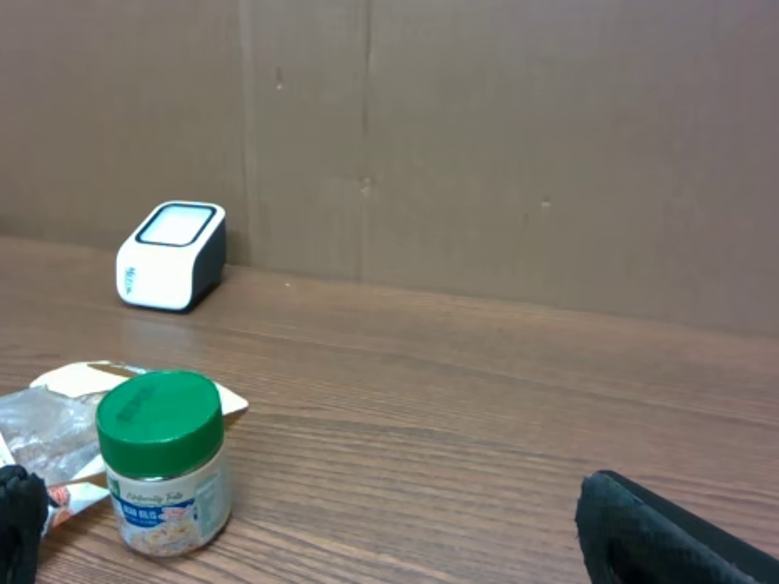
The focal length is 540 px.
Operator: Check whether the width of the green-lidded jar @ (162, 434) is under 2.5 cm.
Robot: nope
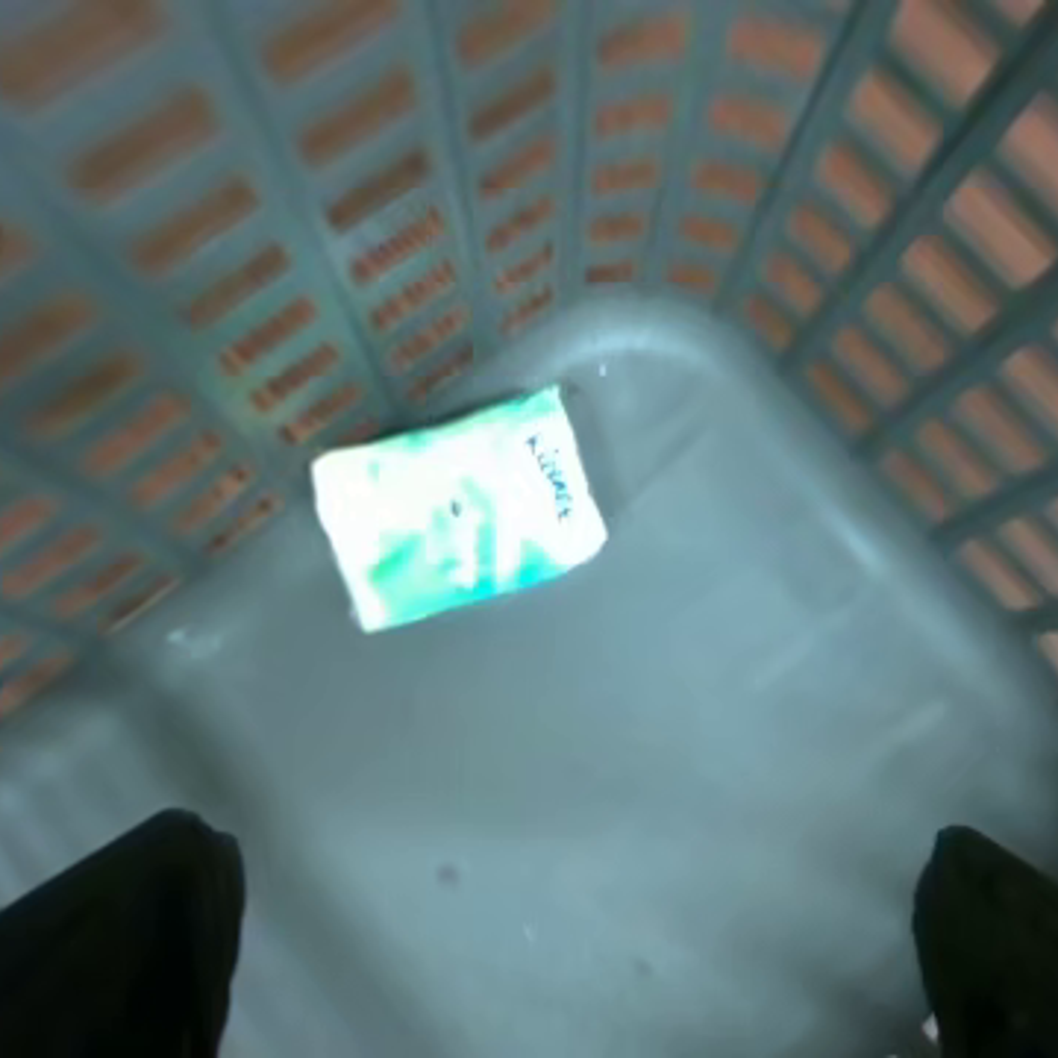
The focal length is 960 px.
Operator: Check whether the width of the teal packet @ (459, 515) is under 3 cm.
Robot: nope
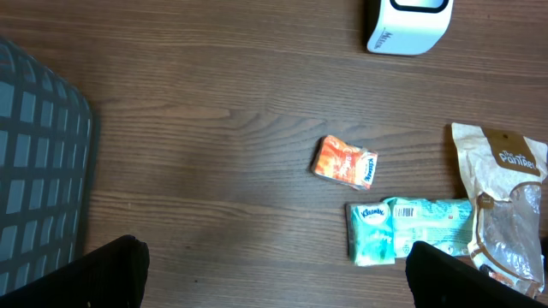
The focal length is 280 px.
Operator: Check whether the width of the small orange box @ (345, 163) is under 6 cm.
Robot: yep
